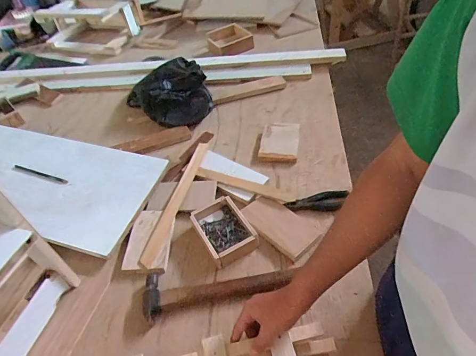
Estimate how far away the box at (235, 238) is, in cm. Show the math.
Opposite edges: (210, 204), (241, 257)
Physical span ≈ 12.7 cm
Apparent span = √((241 − 210)² + (257 − 204)²) = 61 px
Focal length ≈ 340 px
Distance = focal length × physical span / apparent span = 340 × 12.7 / 61 = 70.8 cm
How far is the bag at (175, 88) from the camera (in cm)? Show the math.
Opposite edges: (126, 99), (212, 99)
Physical span ≈ 26.6 cm
Apparent span = 212 − 126 = 86 px
Distance = focal length × physical span / apparent span = 340 × 26.6 / 86 = 105.2 cm
